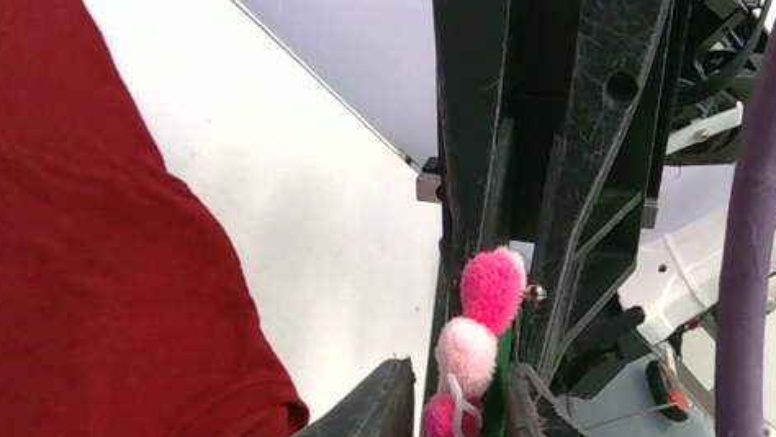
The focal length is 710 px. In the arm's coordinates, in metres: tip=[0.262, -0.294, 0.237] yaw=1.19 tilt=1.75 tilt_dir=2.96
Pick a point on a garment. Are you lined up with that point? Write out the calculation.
Garment: at (35, 355)
Where the gripper would land if lowered straight down: (457, 375)
Error right in the image ≈ -0.055 m
Error up in the image ≈ 0.126 m
Image right, in the arm's axes = (cos(yaw), sin(yaw)) = (cos(1.19), sin(1.19)) = (0.372, 0.928)
Image up, in the arm's axes = (-sin(yaw), cos(yaw)) = (-0.928, 0.372)
Move = error right × image right + error up × image up = -0.055 × (0.372, 0.928) + 0.126 × (-0.928, 0.372) = (-0.137, -0.004) m
Goal = tip + move = (0.262, -0.294) + (-0.137, -0.004) = (0.125, -0.298) m
Length of the move = √((-0.137)² + (-0.004)²) = 0.137 m
Lined up (within 0.02 m)? 0.137 ≥ 0.02, so no
